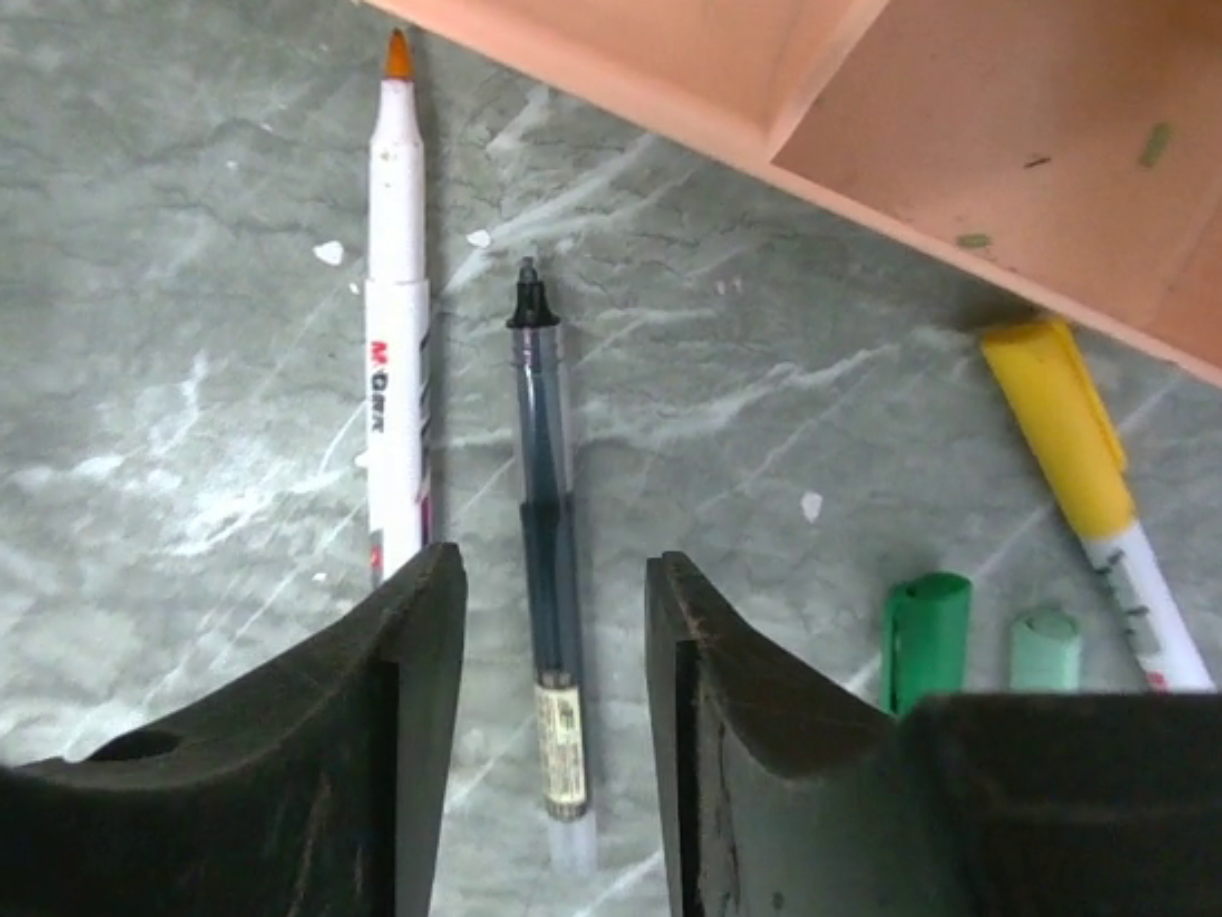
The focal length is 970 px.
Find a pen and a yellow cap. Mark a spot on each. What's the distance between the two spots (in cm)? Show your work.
Pen: pixel (531, 322), depth ≈ 15.4 cm
Yellow cap: pixel (1031, 353), depth ≈ 15.5 cm
Offset across the image ≈ 8.0 cm
Depth offset = 15.5 − 15.4 = 0.1 cm
Total distance = √(offset across the image² + depth offset²) = √(8.0² + 0.1²) = 8.0 cm
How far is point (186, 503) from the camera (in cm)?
16.8
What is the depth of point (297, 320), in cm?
15.9
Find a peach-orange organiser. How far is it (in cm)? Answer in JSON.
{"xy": [1169, 114], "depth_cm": 15.2}
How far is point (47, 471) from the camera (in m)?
0.17
